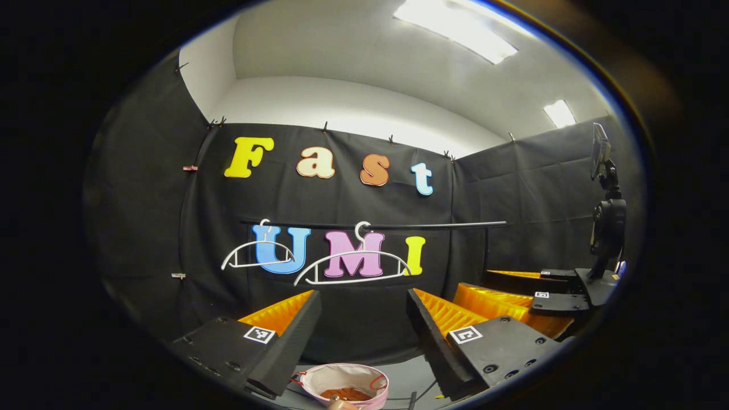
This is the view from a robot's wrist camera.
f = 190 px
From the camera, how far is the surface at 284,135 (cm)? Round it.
Roughly 107 cm.

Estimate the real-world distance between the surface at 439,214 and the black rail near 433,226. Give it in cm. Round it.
Looks like 82 cm.

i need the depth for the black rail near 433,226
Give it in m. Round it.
Roughly 0.46 m.

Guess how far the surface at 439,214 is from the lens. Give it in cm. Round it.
The surface at 439,214 sits about 120 cm away.

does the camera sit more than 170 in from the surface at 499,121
No.

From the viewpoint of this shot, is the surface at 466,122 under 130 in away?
Yes.

